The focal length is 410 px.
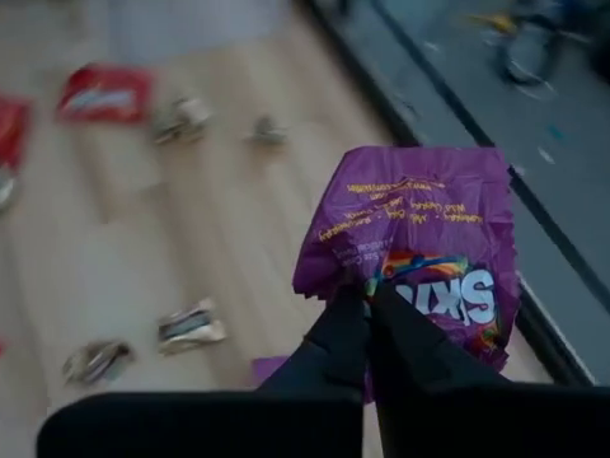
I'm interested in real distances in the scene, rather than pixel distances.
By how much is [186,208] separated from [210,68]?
187 millimetres

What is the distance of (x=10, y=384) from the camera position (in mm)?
304

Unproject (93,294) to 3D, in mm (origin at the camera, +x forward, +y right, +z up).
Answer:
(343, -173, -54)

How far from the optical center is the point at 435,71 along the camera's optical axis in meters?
1.844

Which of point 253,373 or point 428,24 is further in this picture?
point 428,24

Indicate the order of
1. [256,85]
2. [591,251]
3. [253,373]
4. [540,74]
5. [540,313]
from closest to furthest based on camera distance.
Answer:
[253,373], [540,313], [256,85], [591,251], [540,74]

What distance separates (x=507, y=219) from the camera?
116 mm

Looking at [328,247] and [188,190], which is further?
[188,190]

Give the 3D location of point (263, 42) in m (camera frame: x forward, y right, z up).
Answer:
(0.515, -0.051, 0.230)

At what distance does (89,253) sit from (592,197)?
1.874m

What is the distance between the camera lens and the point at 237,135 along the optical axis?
1.449 ft

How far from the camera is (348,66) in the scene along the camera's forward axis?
1.688 feet

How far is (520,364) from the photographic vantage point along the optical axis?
0.374 meters

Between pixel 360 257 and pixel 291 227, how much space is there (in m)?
0.299

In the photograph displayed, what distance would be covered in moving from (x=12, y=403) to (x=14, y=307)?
73 mm

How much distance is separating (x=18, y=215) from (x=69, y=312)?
10.3cm

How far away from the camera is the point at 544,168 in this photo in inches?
65.96

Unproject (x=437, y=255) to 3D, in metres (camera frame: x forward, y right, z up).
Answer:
(0.111, 0.036, -0.007)

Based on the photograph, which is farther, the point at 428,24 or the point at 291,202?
the point at 428,24

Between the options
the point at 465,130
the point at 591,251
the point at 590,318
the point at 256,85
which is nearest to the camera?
the point at 256,85

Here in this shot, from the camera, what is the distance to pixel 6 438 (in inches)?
11.36

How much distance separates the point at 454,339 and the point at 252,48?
0.480 m

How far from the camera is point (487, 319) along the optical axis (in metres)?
0.110
